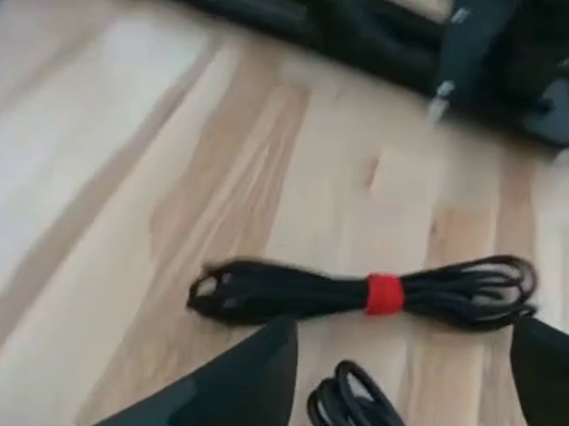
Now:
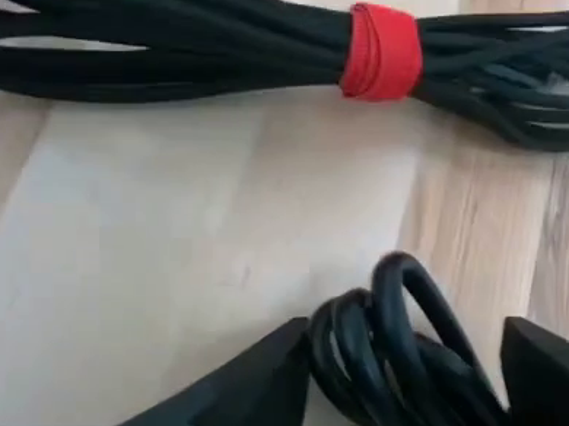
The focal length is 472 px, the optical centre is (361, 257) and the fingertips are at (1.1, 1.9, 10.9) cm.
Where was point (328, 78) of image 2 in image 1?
[361, 308]
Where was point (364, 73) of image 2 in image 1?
[376, 303]
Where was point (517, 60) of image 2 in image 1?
[451, 289]
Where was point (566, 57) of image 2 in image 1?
[478, 284]
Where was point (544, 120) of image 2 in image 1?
[474, 316]
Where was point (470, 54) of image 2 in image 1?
[427, 290]
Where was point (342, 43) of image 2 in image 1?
[363, 292]
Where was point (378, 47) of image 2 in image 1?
[381, 291]
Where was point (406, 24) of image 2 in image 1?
[394, 280]
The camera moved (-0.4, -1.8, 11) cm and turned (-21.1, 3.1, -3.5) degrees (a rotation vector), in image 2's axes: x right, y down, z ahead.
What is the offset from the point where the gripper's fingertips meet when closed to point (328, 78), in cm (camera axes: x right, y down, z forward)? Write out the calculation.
Same point in image 1: (361, 308)
Lens distortion: too large to triangulate
Depth ≈ 10.5 cm
Right of the camera = (x - centre x) × depth / focal length = (328 - 361) × 10.5 / 472 = -0.7 cm
Down from the camera = (y - centre y) × depth / focal length = (78 - 257) × 10.5 / 472 = -4.0 cm
Offset = (right, down, depth) - fingertips = (-0.7, -4.0, 10.5) - (1.1, 1.9, 10.9) = (-1.8, -5.9, -0.4) cm
Between the fingers? no
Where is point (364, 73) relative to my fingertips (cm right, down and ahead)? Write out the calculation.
Same point in image 1: (376, 303)
Lens distortion: small
Without the rotation = (376, 303) rotated by (21.1, -3.1, 3.5) degrees = (353, 126)
Parallax in y = 126 - 73 = 53 px
Pixels from centre = 126 - 257 = -131 px
Depth = (focal length × move down - pixels from centre × move ahead) / parallax = (472 × (-1.8) - (-131) × 11) / 53 = (-849.6 - (-1441)) / 53 = 591.4 / 53 = 11.2 cm
Right of the camera = (x - centre x) × depth / focal length = (364 - 361) × 11.2 / 472 = 0.1 cm
Down from the camera = (y - centre y) × depth / focal length = (73 - 257) × 11.2 / 472 = -4.4 cm
Offset = (right, down, depth) - fingertips = (0.1, -4.4, 11.2) - (1.1, 1.9, 10.9) = (-1.0, -6.3, 0.3) cm
Between the fingers? no
